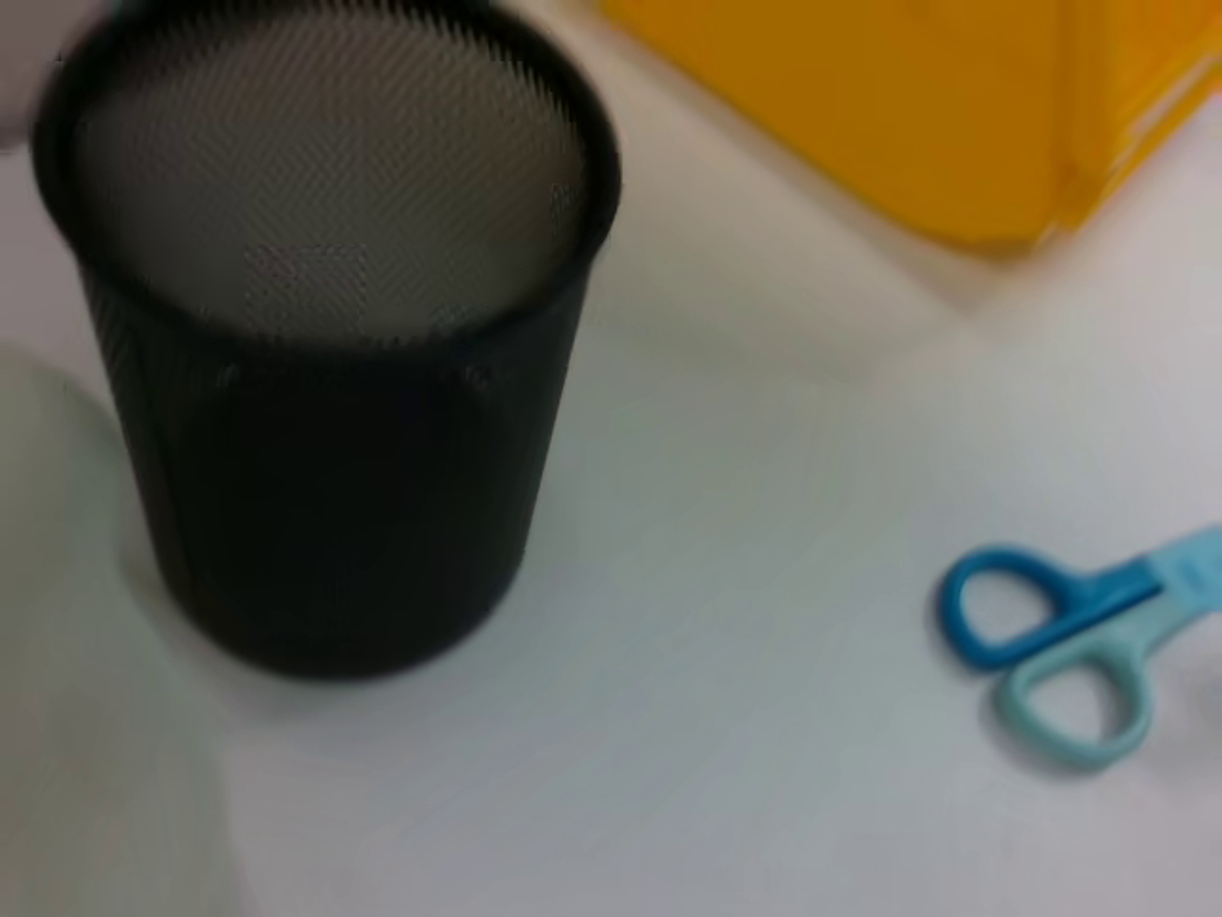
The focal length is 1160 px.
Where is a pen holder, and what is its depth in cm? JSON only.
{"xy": [327, 365], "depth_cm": 15.2}
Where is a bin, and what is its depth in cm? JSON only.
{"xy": [898, 98], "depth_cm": 30.3}
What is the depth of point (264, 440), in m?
0.170
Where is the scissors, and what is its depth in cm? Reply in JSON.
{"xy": [1070, 640], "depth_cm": 26.5}
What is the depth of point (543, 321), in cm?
16.4
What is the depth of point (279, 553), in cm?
19.7
